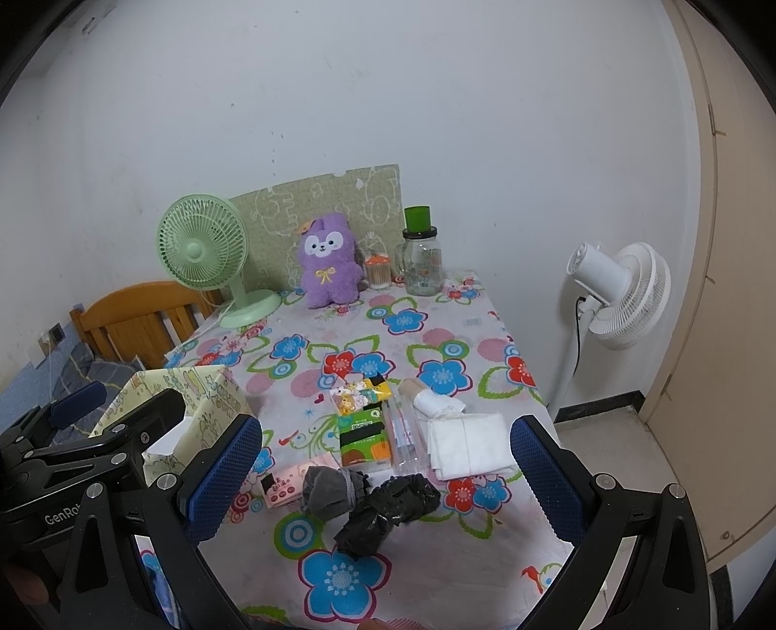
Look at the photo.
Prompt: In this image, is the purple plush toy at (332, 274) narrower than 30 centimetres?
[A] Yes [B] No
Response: A

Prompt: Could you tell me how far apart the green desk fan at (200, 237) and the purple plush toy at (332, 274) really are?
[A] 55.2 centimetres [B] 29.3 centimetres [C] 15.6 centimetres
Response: B

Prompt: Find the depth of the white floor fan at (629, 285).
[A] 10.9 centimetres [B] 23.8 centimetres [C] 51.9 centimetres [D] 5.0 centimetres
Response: C

